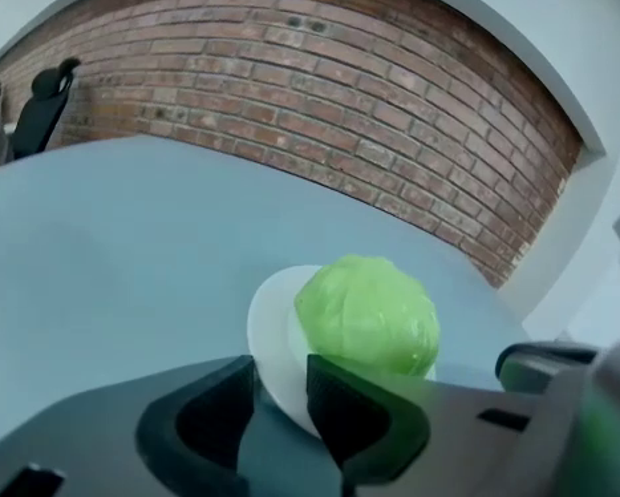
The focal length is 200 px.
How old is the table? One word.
Unknown
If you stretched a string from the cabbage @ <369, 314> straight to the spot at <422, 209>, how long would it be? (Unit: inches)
The straight-line distance between the cabbage @ <369, 314> and the spot at <422, 209> is 24.4in.
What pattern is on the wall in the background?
Rows of reddish-brown bricks
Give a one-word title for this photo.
Gripper
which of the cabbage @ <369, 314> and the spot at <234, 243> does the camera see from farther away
Of the cabbage @ <369, 314> and the spot at <234, 243>, the more remote from the camera is the spot at <234, 243>.
